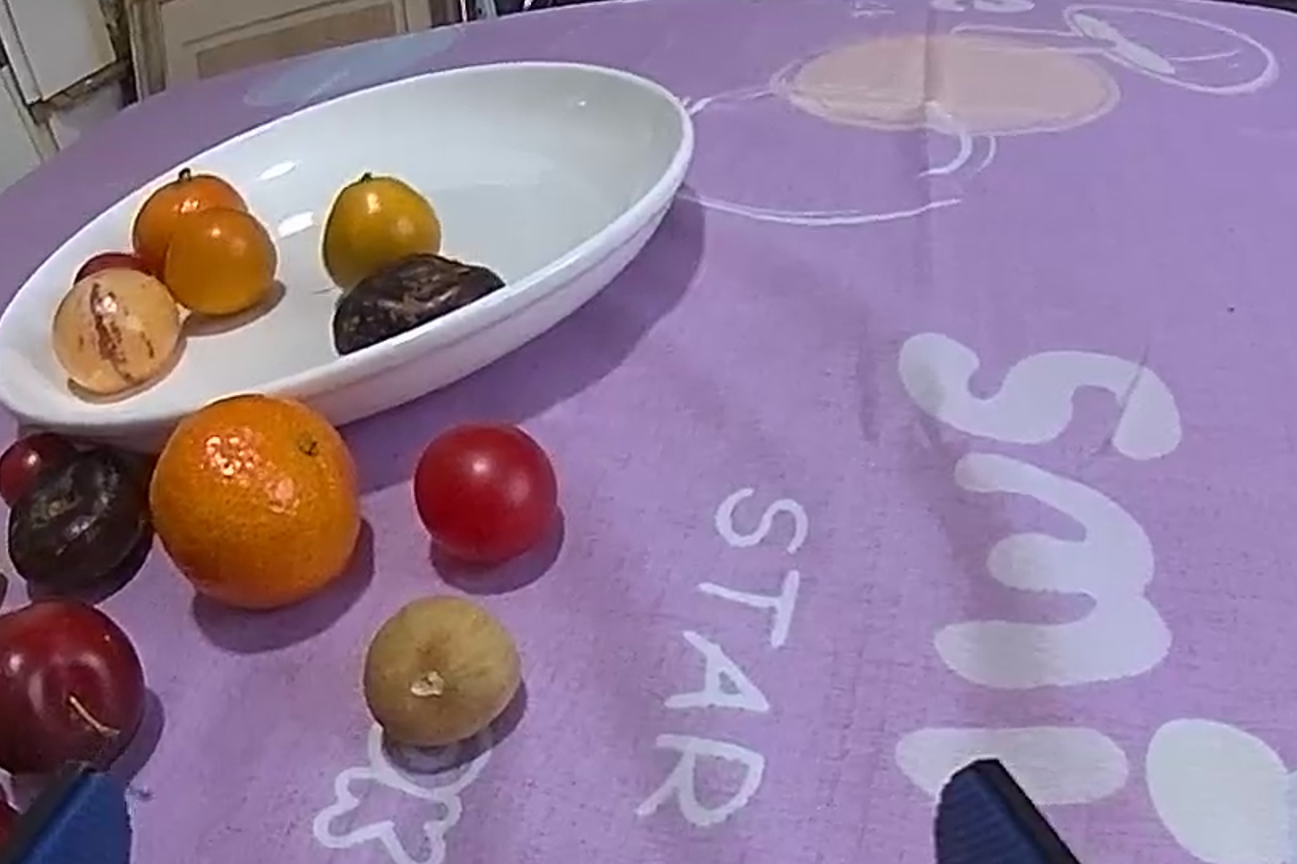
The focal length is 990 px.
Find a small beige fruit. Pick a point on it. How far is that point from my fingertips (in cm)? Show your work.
Where the fingertips would meet: pixel (539, 770), depth ~ 12.9 cm
Small beige fruit: pixel (443, 671), depth ~ 17.3 cm
Ahead = object depth - fingertip depth = 17.3 - 12.9 = 4.4 cm
Right of the fingertips ~ -1.7 cm
Down from the fingertips ~ -0.6 cm
Straight-line distance = sqrt(ahead**2 + right**2 + down**2) = sqrt(4.4**2 + (-1.7)**2 + (-0.6)**2) = 4.8 cm
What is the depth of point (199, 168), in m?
0.414
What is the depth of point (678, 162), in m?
0.279
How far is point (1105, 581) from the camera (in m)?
0.175
